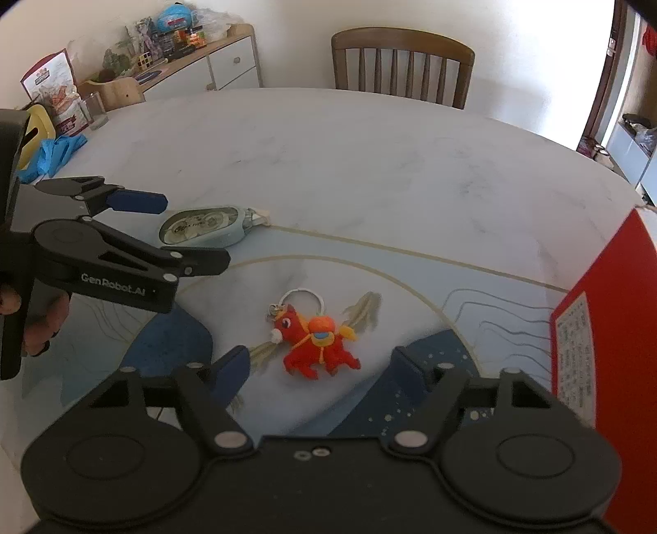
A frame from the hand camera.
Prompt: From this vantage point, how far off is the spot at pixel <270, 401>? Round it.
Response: around 16 cm

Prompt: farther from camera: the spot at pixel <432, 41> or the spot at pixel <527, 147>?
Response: the spot at pixel <432, 41>

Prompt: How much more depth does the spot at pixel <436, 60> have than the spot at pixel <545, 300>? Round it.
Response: around 55 cm

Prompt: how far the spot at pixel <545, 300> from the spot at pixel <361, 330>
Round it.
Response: around 14 cm

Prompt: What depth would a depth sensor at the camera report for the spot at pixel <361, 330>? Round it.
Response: around 18 cm

